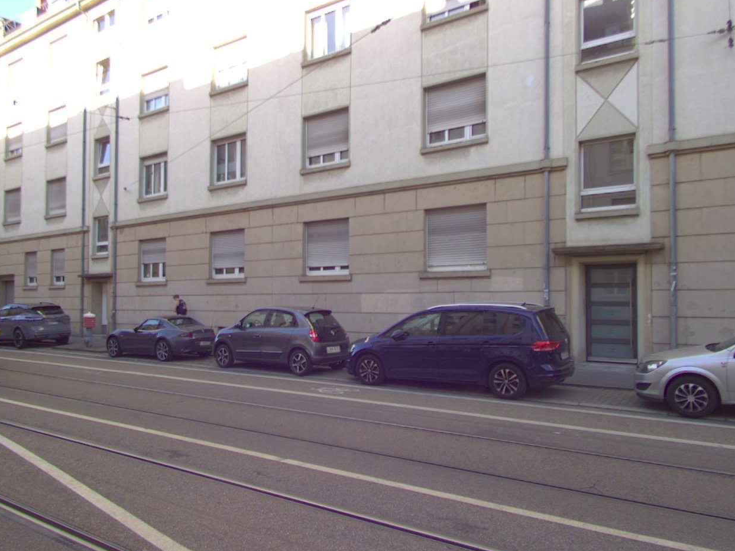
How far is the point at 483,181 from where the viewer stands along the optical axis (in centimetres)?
1517

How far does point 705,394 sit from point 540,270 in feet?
18.1

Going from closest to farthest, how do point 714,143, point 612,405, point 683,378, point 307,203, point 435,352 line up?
1. point 683,378
2. point 612,405
3. point 435,352
4. point 714,143
5. point 307,203

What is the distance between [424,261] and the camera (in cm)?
1595

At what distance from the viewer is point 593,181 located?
1727cm

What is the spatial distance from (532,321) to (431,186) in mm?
6203

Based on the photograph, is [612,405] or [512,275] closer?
[612,405]

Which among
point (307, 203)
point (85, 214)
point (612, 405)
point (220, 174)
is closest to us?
point (612, 405)

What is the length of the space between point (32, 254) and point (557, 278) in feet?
79.4

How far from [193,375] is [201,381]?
1332mm

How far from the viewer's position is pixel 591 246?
13416mm

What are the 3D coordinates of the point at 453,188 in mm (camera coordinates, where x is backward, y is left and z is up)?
(-15592, -2155, 2156)

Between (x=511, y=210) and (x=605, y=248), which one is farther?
(x=511, y=210)

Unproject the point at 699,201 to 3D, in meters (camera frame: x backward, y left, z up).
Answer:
(-12.76, -6.62, 1.43)

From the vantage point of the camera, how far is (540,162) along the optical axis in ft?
47.2

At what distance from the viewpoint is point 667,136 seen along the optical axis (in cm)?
1317

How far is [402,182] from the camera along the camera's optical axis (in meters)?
16.2

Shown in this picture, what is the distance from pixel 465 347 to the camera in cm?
1098

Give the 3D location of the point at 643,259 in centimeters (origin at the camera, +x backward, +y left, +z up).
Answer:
(-1329, -579, 31)

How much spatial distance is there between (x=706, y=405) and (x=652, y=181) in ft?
18.1

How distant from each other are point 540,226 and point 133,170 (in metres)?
16.0

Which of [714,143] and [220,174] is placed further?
[220,174]

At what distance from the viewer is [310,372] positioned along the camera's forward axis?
13206 mm
